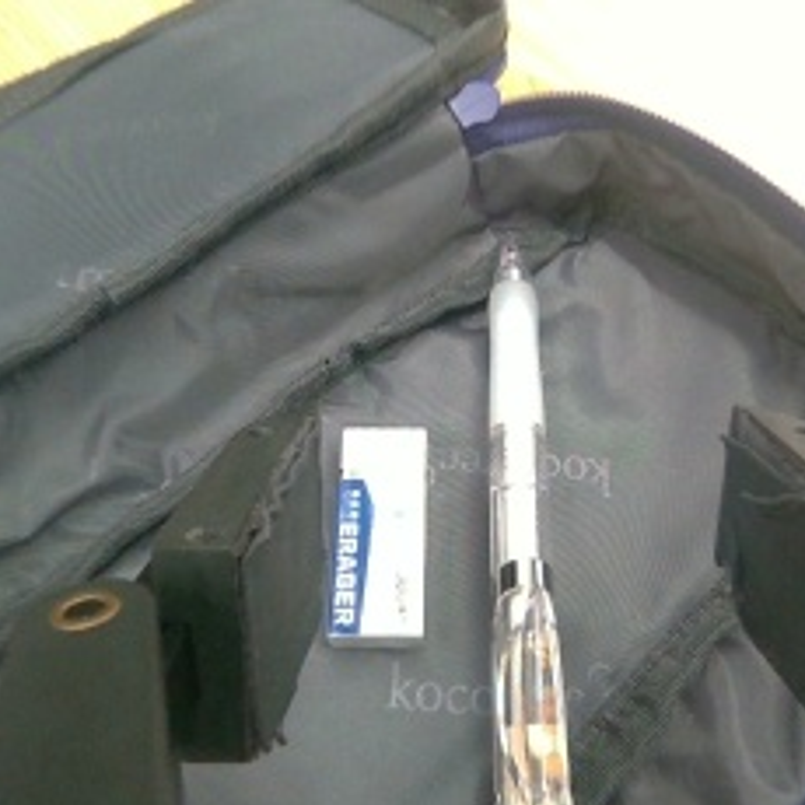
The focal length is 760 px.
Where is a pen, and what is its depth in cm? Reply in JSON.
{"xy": [519, 509], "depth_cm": 14.7}
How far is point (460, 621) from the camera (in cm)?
14.8
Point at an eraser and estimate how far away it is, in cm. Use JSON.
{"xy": [376, 533], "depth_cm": 14.7}
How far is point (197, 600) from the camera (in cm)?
7.1
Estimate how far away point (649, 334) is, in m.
0.179
